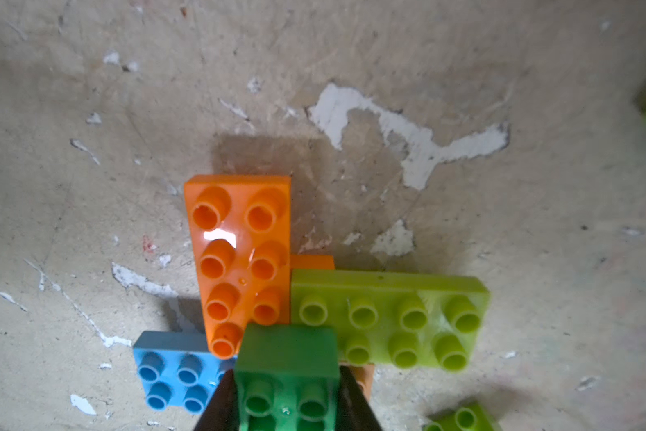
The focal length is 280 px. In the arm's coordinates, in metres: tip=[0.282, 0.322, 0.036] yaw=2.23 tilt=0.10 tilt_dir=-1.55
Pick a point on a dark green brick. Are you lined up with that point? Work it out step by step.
Dark green brick: pixel (289, 356)
Going straight down, the gripper lands at: (284, 384)
Offset right in the picture ≈ 0.002 m
Offset up in the picture ≈ 0.015 m
Picture right, in the arm's axes = (cos(yaw), sin(yaw)) = (cos(2.23), sin(2.23)) = (-0.612, 0.790)
Picture up, in the arm's axes = (-sin(yaw), cos(yaw)) = (-0.790, -0.612)
Move = offset right × picture right + offset up × picture up = 0.002 × (-0.612, 0.790) + 0.015 × (-0.790, -0.612) = (-0.013, -0.008) m
Goal = tip + move = (0.282, 0.322) + (-0.013, -0.008) = (0.269, 0.314) m
Length of the move = √((-0.013)² + (-0.008)²) = 0.015 m
Lined up (within 0.02 m)? 0.015 < 0.02, so yes
